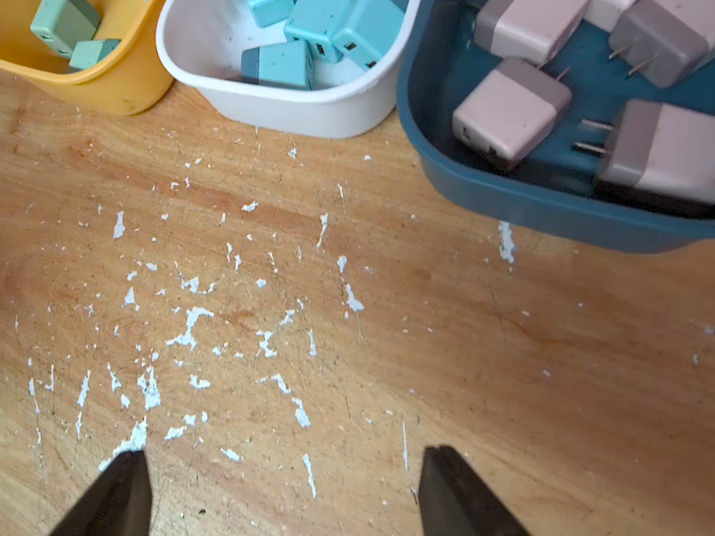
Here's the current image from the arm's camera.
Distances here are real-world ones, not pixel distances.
How far is the spot at pixel (595, 28) to the spot at pixel (510, 47)? Reply in plain English. I get 5.5 cm.
What's the camera's distance to the spot at pixel (197, 411)? Reply in plain English. Around 25.9 cm.
Estimate the distance from the camera to the spot at pixel (20, 22). Reply in plain English. I'd estimate 31.7 cm.
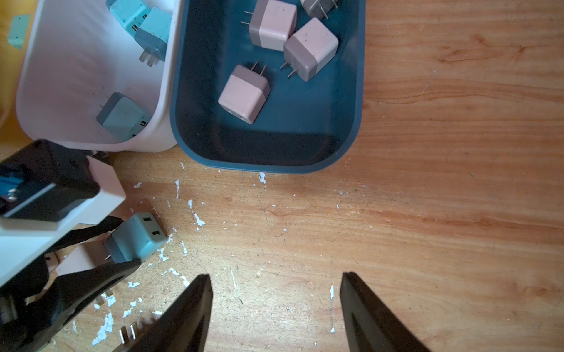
How far is the spot at pixel (83, 129) to the spot at pixel (124, 130)? Reply in plain English. I get 6.1 cm.
What's the camera's distance to the spot at pixel (432, 304)? Reply in plain English. Around 19.3 cm.
Estimate the distance from the camera to the spot at pixel (124, 130). Reply in plain English. I'd estimate 22.3 cm.
